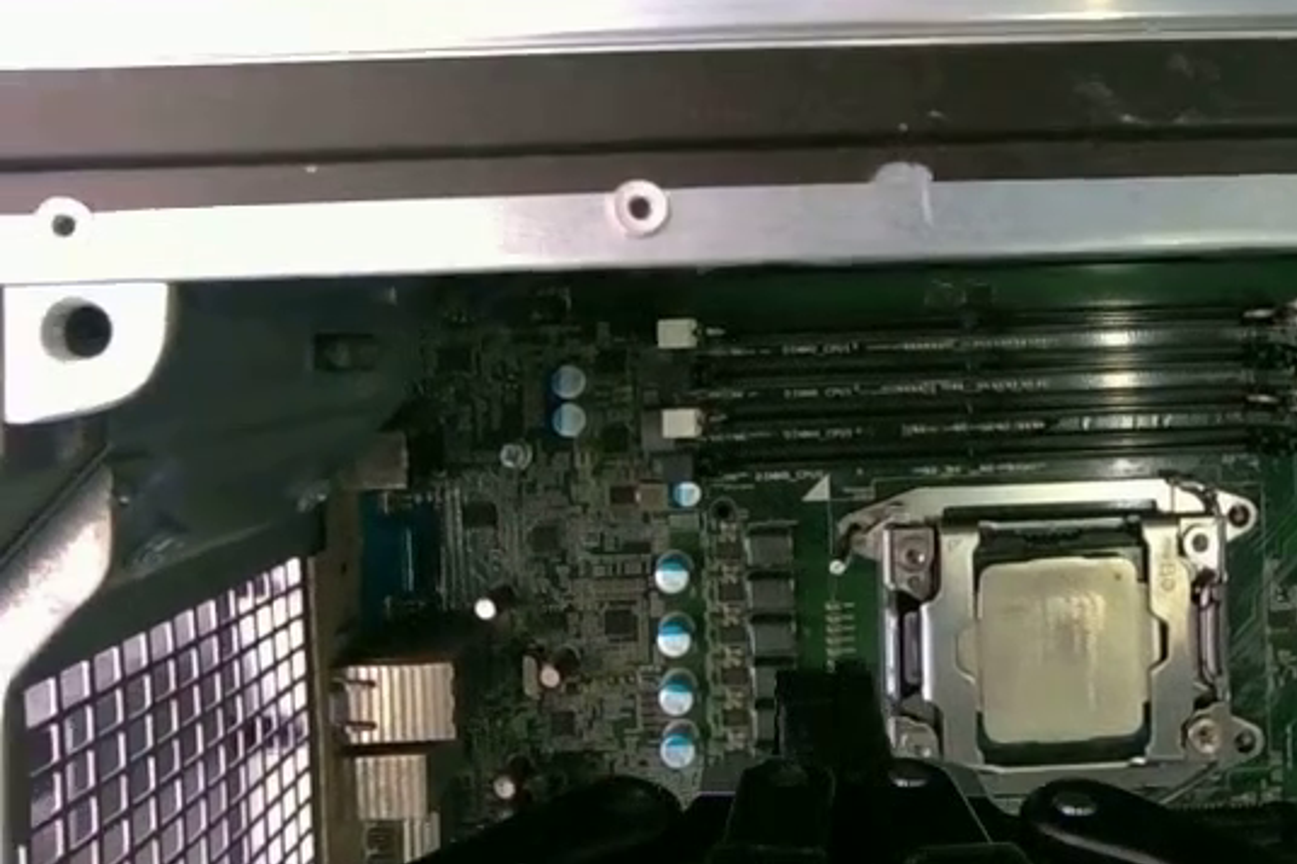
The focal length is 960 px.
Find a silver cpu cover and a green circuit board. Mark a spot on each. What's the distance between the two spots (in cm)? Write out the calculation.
Silver cpu cover: pixel (1051, 611), depth ≈ 22.6 cm
Green circuit board: pixel (744, 405), depth ≈ 22.9 cm
Gap in the image plane ≈ 8.7 cm
Depth gap = 22.9 - 22.6 = 0.3 cm
Total distance = √(gap in the image plane² + depth gap²) = √(8.7² + 0.3²) = 8.7 cm
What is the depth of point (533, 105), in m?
0.082
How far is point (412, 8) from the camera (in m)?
0.256
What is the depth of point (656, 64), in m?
0.082
